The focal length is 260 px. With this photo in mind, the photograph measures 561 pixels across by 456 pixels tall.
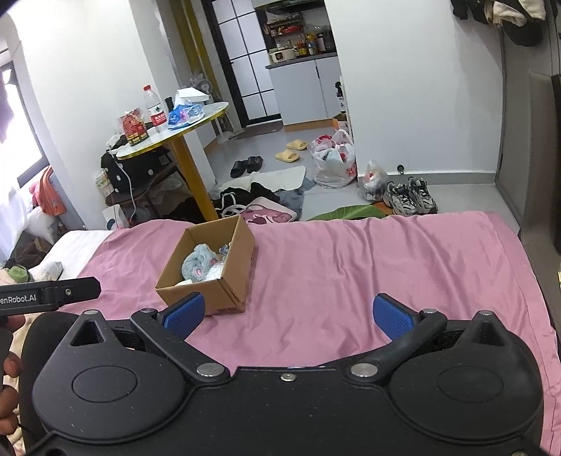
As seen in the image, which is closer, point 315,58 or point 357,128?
point 357,128

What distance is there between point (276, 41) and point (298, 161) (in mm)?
1624

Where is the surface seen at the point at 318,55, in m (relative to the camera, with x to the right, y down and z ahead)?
(0.286, -1.662, 2.056)

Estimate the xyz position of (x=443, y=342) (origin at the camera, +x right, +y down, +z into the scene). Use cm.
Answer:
(5.6, 4.0, 7.6)

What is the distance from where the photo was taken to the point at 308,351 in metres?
0.37

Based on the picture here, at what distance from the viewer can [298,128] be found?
2605 millimetres

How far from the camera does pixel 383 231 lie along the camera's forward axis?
0.54m

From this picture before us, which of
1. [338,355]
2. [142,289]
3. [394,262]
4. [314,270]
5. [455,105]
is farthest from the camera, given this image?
[455,105]

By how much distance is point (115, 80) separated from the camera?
48.43 inches

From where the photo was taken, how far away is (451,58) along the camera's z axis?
0.90 meters

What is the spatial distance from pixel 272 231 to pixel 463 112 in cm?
124.5

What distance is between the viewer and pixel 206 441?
0.111 feet

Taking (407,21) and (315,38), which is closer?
(407,21)

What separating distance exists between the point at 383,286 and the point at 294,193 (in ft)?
4.14

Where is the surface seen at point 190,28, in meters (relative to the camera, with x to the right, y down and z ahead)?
(-1.205, -2.500, 2.333)

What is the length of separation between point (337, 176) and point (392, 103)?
553 mm

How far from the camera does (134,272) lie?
2.167ft

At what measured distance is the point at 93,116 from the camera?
121.3 cm

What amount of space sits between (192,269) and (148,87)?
84.0 cm

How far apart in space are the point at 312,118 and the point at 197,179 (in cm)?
172.4

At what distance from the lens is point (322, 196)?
1.56 metres

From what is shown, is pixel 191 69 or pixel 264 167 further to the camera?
pixel 191 69

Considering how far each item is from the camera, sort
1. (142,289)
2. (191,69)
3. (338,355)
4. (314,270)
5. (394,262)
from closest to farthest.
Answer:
(338,355)
(394,262)
(314,270)
(142,289)
(191,69)
